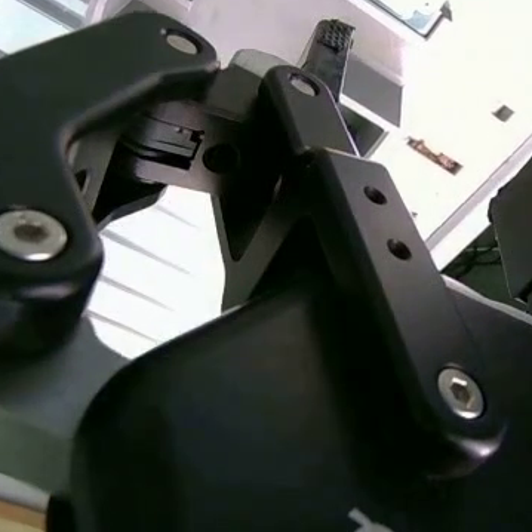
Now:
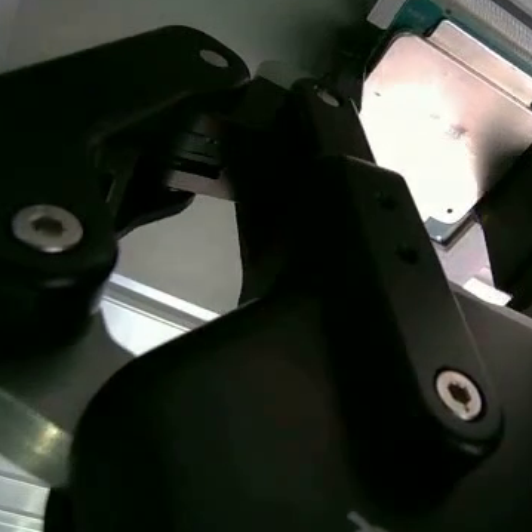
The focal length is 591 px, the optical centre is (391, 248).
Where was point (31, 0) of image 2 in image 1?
out of view
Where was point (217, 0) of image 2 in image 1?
out of view
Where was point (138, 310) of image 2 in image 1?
hidden
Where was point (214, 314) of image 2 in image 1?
hidden
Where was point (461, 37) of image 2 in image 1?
out of view
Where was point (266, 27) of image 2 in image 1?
out of view
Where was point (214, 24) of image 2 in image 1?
out of view
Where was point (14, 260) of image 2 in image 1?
on the gripper
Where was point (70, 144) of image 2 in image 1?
on the gripper
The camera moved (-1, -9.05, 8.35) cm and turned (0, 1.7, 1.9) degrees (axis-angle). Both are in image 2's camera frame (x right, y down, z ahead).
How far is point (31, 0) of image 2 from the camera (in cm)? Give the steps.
Same point in image 1: out of view, so can't triangulate
Estimated depth ≈ 13.2 cm
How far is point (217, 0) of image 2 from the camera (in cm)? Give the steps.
Same point in image 1: out of view, so can't triangulate
Estimated depth ≈ 13.3 cm
